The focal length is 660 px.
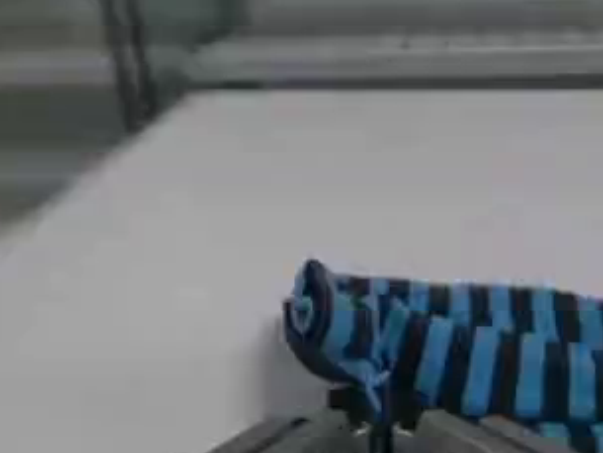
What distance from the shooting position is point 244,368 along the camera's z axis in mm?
259

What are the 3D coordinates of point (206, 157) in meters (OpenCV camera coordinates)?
(-0.069, -0.051, 0.485)

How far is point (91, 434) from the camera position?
0.23 m

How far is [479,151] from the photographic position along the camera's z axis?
1.474 feet

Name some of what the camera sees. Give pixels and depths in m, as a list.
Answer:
- worktop (493, 186): 0.396 m
- shirt (572, 382): 0.210 m

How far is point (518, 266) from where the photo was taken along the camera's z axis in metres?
0.31

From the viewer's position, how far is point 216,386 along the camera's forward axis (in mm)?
251

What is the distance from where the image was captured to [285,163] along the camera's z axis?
459 millimetres

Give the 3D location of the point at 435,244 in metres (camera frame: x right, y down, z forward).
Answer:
(0.070, 0.009, 0.335)

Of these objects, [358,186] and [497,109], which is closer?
[358,186]

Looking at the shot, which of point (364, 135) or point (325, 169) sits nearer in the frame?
point (325, 169)

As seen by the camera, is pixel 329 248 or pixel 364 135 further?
pixel 364 135

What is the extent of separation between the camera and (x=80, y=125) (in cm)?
150.9

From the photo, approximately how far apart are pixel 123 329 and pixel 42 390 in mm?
44

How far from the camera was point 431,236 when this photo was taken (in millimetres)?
345

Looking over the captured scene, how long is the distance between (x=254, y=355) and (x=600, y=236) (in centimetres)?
19.0

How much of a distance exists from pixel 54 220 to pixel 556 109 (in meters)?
0.39

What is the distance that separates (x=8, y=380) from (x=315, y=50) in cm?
89.8
